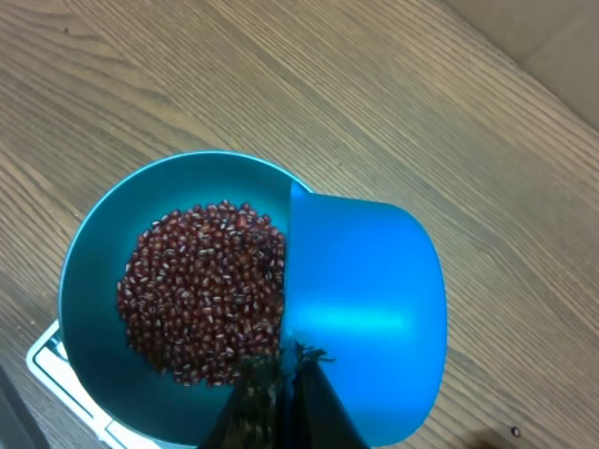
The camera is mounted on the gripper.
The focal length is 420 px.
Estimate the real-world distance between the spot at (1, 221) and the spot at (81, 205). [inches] 2.4
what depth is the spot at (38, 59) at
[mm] 349
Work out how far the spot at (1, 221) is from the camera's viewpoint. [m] 0.324
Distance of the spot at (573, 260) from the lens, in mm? 378
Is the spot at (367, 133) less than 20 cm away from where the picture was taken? no
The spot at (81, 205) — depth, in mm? 334
